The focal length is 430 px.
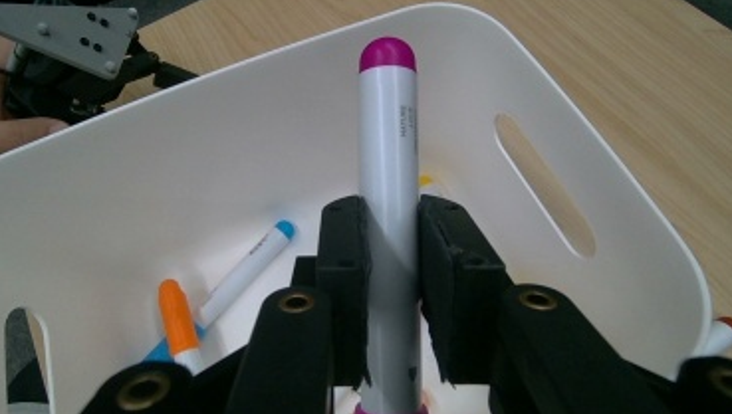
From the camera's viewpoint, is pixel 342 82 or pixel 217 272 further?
pixel 217 272

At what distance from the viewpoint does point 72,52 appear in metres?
0.24

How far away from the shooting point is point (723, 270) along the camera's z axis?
291mm

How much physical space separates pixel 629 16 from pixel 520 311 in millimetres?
426

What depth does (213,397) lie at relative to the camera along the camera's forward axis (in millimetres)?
65

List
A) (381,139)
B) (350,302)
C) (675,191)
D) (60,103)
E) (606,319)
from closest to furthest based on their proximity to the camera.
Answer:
(350,302), (381,139), (606,319), (60,103), (675,191)

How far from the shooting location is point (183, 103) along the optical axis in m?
0.20

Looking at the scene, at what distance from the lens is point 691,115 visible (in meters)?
0.34

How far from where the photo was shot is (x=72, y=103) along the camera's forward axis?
0.27 metres

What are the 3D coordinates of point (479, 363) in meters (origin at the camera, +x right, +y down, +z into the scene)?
(0.021, 0.029, 0.081)

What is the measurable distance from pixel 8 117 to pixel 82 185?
0.354 ft

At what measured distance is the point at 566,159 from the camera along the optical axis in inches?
7.38

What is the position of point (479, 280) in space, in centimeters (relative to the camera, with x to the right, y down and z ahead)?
(2.0, 1.3, 7.6)

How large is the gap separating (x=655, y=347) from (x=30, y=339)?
1.298 feet

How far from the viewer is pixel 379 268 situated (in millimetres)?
99

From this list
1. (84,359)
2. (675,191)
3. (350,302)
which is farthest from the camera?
(675,191)

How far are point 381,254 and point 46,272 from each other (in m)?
0.21

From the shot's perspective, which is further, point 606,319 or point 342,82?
point 342,82

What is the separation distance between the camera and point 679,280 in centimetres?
14.9

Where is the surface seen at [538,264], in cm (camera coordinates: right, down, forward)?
(9.6, 3.2, 24.3)

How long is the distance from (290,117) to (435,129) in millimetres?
93

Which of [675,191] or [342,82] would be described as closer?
[342,82]

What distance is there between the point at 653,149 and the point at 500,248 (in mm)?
158
